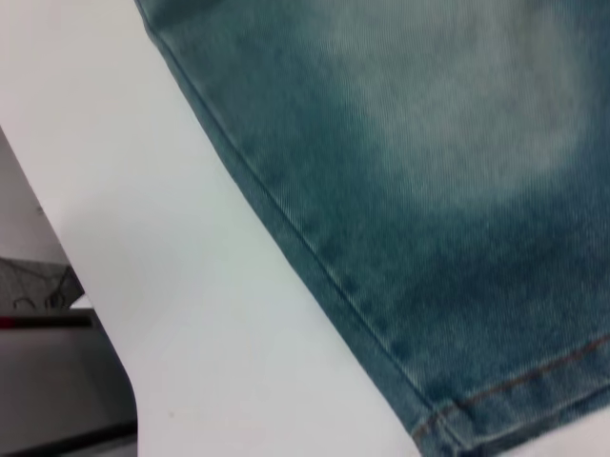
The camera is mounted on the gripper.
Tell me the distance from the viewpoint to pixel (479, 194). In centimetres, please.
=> 24.2
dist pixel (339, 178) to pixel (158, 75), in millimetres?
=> 123
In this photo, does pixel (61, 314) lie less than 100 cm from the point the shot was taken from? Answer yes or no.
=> Yes.
